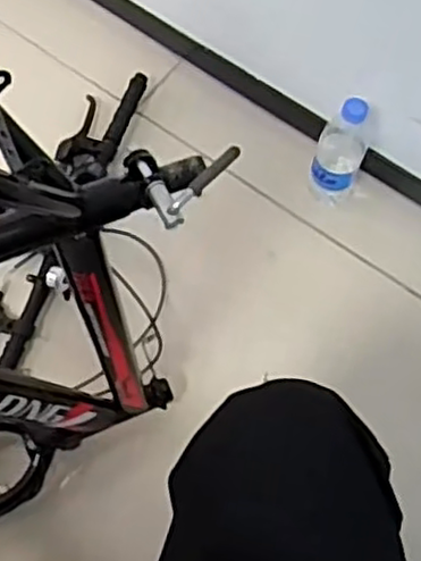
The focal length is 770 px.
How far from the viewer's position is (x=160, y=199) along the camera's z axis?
0.533m

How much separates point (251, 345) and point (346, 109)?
0.343 m

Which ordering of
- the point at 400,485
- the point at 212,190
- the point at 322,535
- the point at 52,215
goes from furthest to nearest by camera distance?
the point at 212,190, the point at 400,485, the point at 52,215, the point at 322,535

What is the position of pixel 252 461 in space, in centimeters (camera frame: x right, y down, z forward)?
(2.8, 11.9, 50.8)

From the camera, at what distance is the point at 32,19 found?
1.253 m

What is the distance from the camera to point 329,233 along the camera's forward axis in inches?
44.78

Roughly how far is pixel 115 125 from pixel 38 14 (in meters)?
0.282

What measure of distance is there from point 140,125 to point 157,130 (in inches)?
1.08

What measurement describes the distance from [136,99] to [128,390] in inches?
19.23

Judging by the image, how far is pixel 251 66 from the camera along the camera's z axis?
1.079m

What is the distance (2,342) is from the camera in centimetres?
104.4

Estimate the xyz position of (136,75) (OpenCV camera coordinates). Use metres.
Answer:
(-0.112, -0.311, 1.159)

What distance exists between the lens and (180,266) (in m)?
1.078

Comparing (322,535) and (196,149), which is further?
(196,149)

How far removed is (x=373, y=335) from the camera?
1078 millimetres

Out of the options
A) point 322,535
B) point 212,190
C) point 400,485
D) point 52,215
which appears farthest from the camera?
point 212,190

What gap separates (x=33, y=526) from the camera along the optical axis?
0.947 metres

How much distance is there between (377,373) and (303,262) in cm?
18.7

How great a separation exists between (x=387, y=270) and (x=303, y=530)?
0.695 m

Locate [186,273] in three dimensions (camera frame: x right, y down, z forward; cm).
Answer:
(-3.3, -1.1, 107.9)

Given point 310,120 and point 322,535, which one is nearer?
point 322,535

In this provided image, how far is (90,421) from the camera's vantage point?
90.0 cm

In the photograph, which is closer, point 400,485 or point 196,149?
point 400,485
